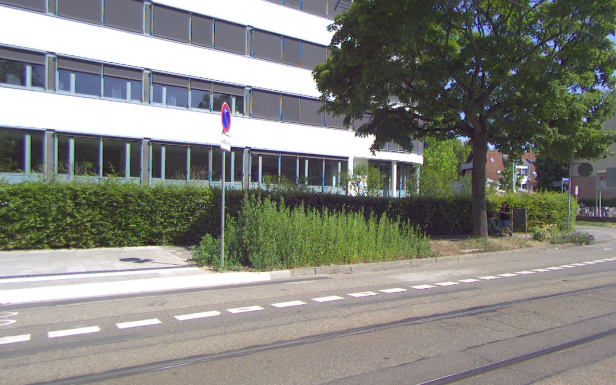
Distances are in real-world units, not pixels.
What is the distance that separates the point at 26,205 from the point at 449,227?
16.4m

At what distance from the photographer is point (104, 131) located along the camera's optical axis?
18.8m

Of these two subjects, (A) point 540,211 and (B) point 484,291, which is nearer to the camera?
(B) point 484,291

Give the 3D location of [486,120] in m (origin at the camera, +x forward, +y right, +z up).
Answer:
(16.74, 6.92, 2.69)

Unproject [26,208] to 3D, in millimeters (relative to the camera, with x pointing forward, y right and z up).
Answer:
(10715, -7172, -395)

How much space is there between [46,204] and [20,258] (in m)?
2.55

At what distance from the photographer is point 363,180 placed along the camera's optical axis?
2783 cm

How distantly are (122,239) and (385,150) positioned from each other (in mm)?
19381

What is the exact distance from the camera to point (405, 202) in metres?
17.8

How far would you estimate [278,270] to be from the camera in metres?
8.92

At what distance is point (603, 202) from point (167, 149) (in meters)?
47.0

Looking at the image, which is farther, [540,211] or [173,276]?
[540,211]

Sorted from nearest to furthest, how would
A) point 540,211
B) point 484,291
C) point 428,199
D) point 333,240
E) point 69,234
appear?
point 484,291, point 333,240, point 69,234, point 428,199, point 540,211

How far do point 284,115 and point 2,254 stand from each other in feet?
54.1

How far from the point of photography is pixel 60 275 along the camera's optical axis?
721cm

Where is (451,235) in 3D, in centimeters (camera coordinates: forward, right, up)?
(1685, 565, -162)

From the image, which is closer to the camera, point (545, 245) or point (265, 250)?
point (265, 250)

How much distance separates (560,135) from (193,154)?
63.5 feet

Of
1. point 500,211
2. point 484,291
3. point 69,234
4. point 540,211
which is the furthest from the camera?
point 540,211

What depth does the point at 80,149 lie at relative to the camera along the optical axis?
2465 cm

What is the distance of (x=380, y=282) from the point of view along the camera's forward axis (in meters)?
7.60

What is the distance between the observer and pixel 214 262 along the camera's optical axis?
8.65 m

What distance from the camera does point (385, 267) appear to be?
963 centimetres
